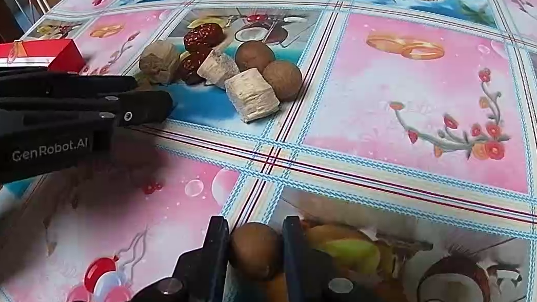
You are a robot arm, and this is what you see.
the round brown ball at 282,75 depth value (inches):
7
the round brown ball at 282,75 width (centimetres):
2
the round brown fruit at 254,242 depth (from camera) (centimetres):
11
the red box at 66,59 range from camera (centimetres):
24
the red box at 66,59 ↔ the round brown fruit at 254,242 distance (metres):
0.24
